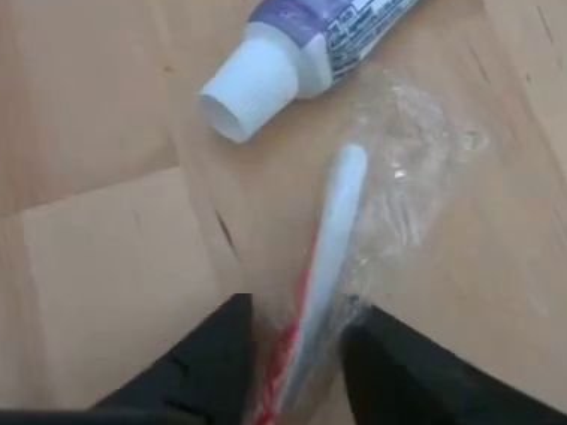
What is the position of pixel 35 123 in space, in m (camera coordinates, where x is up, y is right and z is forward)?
(0.021, -0.060, 0.114)

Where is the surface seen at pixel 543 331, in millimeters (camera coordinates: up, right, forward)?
(-28, 60, 114)

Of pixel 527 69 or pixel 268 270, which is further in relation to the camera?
pixel 527 69

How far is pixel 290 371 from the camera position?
9.9 centimetres

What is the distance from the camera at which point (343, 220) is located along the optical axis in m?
0.111

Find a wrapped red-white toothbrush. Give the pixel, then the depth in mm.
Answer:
(311, 285), 105 mm

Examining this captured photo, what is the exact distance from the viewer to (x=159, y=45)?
0.401 ft

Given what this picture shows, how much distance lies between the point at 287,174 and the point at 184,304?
0.128 feet

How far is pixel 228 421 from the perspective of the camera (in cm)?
7.4

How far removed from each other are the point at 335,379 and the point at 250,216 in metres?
0.041

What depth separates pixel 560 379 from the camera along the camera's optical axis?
0.368 feet

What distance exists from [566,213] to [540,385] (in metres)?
0.042

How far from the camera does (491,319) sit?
11.4cm

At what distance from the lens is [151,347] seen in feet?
0.342

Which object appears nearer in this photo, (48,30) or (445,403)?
(445,403)

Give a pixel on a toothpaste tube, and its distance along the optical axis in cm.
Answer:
(335,18), 10.6 cm

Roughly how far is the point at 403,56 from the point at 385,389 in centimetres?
8.8

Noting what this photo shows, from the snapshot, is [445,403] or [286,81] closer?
[445,403]

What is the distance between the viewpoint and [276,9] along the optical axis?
0.105m
